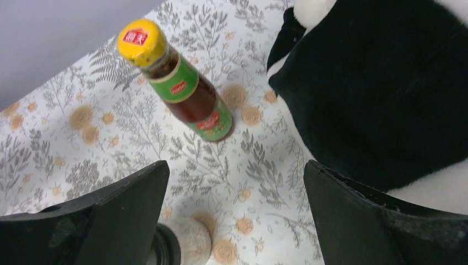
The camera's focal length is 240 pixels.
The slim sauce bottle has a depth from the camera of 209 mm.
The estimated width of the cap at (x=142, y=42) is 31 mm.
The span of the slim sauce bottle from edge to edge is 38 mm.
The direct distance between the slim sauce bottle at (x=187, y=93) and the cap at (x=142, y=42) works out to 61 mm.
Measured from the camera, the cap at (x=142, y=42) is 158 mm away.
